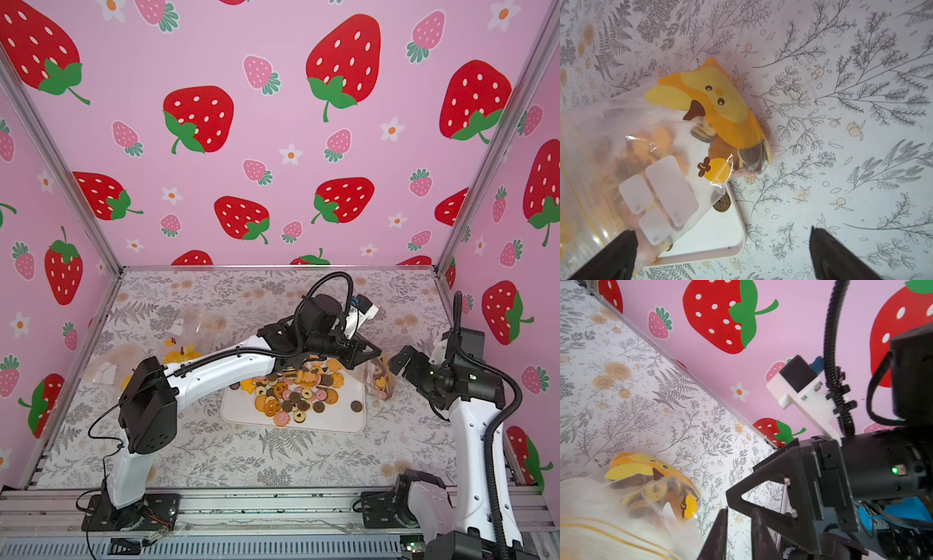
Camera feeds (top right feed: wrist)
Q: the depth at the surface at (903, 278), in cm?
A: About 20.7 centimeters
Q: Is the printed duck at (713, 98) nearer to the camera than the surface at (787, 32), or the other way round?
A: The printed duck at (713, 98)
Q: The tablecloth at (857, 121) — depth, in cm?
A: About 20.5 centimeters
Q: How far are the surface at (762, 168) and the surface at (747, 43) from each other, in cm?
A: About 14.9 centimeters
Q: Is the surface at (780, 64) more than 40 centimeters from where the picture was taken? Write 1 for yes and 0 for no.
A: 0
